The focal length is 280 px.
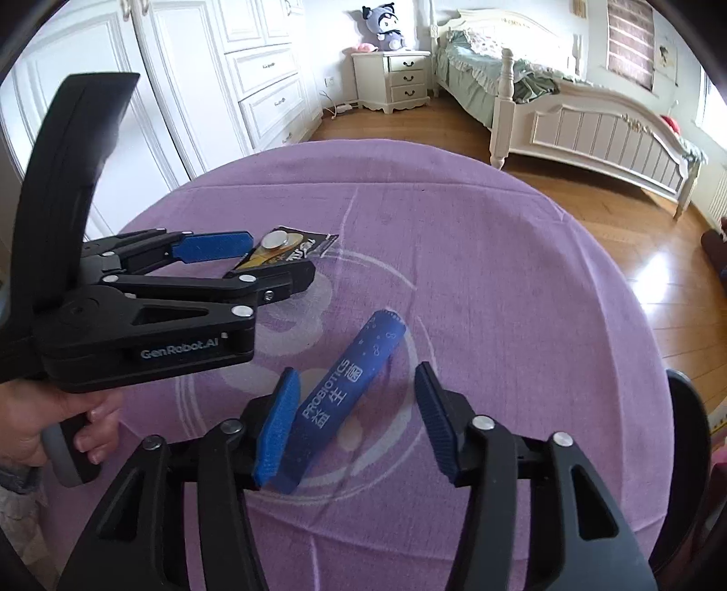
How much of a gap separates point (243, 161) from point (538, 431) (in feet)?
1.222

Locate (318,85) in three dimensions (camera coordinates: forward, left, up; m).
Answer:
(1.841, 0.322, 1.864)

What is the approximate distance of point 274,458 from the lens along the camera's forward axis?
7.5 cm

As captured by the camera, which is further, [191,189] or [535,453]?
[191,189]

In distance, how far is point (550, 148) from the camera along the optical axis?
1.052 meters

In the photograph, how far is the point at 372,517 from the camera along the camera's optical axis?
92mm

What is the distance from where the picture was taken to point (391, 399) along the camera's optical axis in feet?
0.405

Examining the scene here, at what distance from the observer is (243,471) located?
0.061 m

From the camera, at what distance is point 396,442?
4.38 inches

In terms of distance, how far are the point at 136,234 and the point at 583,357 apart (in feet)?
0.909

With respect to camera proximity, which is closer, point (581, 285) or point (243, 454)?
point (243, 454)

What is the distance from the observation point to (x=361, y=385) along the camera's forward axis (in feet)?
0.398

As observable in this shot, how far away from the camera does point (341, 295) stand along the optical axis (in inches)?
6.36

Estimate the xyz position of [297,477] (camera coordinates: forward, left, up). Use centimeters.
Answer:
(10.2, 2.5, -7.5)

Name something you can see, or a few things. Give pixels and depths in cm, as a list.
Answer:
- purple tablecloth [500, 282]: 15.1 cm

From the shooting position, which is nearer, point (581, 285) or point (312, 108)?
point (581, 285)

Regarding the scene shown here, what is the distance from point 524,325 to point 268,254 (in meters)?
0.168
